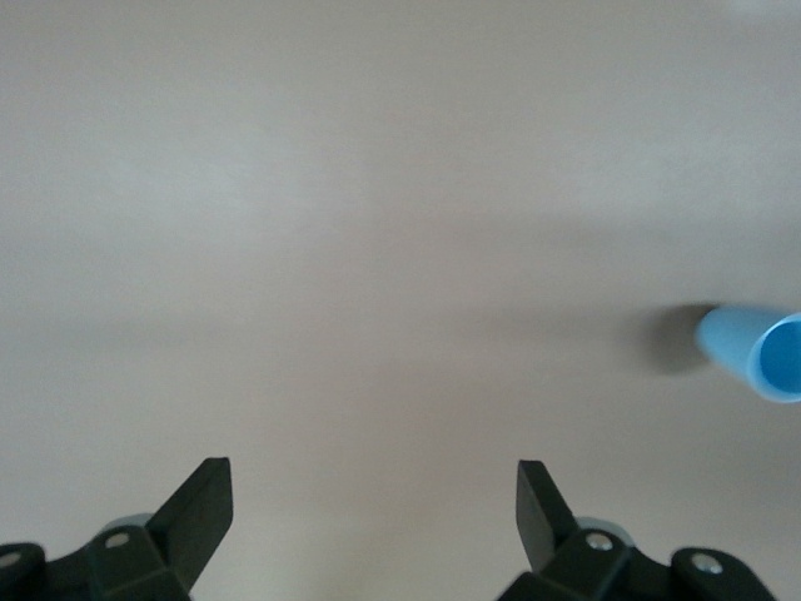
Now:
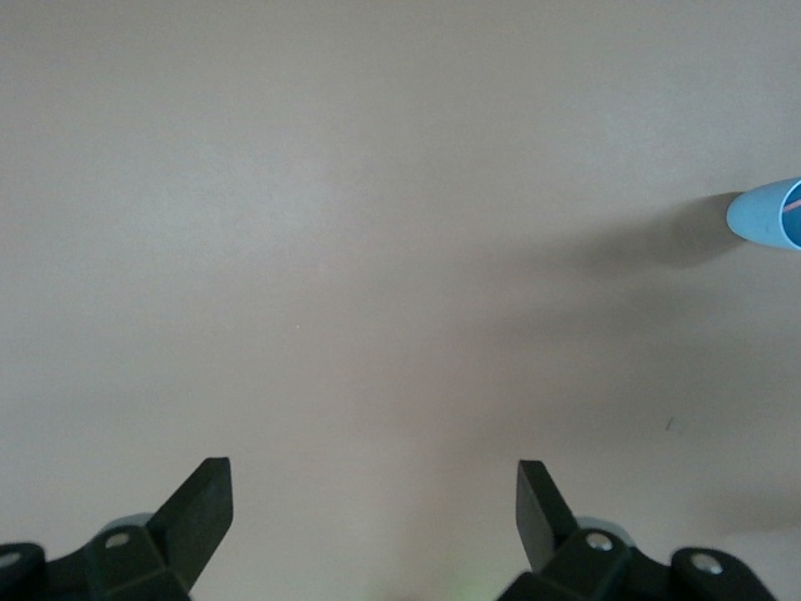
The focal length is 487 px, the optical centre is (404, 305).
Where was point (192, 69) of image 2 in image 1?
[111, 75]
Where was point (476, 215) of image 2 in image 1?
[425, 291]
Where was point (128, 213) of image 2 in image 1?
[18, 232]
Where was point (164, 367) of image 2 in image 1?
[48, 411]
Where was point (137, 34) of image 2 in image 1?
[45, 22]
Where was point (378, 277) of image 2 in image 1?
[306, 344]
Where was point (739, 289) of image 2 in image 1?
[703, 408]
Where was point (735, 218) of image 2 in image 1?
[705, 333]
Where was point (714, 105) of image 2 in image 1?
[705, 206]
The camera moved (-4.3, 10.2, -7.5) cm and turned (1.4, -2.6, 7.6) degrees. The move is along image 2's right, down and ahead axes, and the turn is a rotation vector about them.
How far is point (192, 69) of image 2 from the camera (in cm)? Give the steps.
In image 1: (111, 75)
Lens distortion: small
With the camera's turn undone = (111, 75) rotated by (-1.4, 2.6, -7.6) degrees = (117, 133)
Parallax in x = 117 − 192 = -75 px
Pixels from centre = 117 − 404 = -287 px
Depth = (focal length × move right − pixels from centre × move ahead) / parallax = (487 × (-4.3) − (-287) × (-7.5)) / (-75) = (-2094.1 − 2152.5) / (-75) = -4246.6 / (-75) = 56.6 cm
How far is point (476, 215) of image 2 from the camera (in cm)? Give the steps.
In image 1: (425, 291)
Lens distortion: small
With the camera's turn undone = (425, 291) rotated by (-1.4, 2.6, -7.6) degrees = (446, 299)
Parallax in y = 299 − 215 = 84 px
Pixels from centre = 299 − 305 = -6 px
Depth = (focal length × move down − pixels from centre × move ahead) / parallax = (487 × 10.2 − (-6) × (-7.5)) / 84 = (4967.4 − 45) / 84 = 4922.4 / 84 = 58.6 cm
